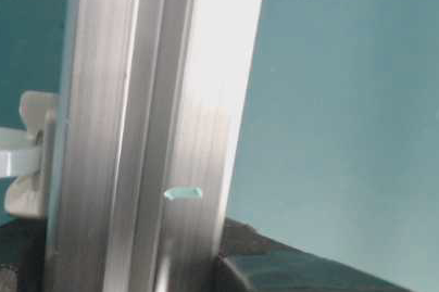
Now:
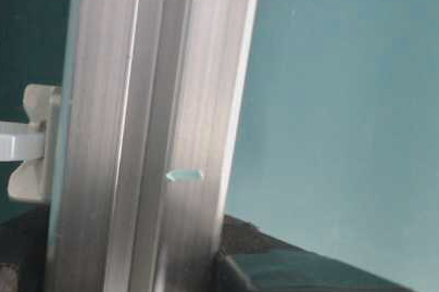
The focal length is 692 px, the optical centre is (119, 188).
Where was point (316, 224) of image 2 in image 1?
[321, 170]
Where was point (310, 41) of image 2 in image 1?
[314, 19]
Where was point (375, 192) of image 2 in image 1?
[370, 143]
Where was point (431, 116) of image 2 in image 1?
[415, 79]
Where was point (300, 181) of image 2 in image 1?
[307, 135]
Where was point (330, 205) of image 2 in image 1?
[333, 154]
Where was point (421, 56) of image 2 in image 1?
[405, 30]
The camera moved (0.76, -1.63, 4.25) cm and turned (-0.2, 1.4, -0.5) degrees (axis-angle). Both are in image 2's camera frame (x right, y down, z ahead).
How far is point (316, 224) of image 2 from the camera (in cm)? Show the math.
Same point in image 1: (321, 170)
Lens distortion: small
With the camera's turn undone = (321, 170) rotated by (0.2, -1.4, 0.5) degrees = (303, 169)
Shift in y = 169 − 224 = -55 px
Pixels from centre = 169 − 188 = -19 px
Depth = (focal length × move down − pixels from centre × move ahead) / shift = (692 × (-1.63) − (-19) × 4.25) / (-55) = (-1127.96 − (-80.75)) / (-55) = -1047.21 / (-55) = 19.0 cm
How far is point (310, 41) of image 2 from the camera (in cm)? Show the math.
Same point in image 1: (314, 19)
Lens distortion: small
With the camera's turn undone = (314, 19) rotated by (0.2, -1.4, 0.5) degrees = (297, 19)
Shift in y = 19 − 41 = -22 px
Pixels from centre = 19 − 188 = -169 px
Depth = (focal length × move down − pixels from centre × move ahead) / shift = (692 × (-1.63) − (-169) × 4.25) / (-22) = (-1127.96 − (-718.25)) / (-22) = -409.71 / (-22) = 18.6 cm
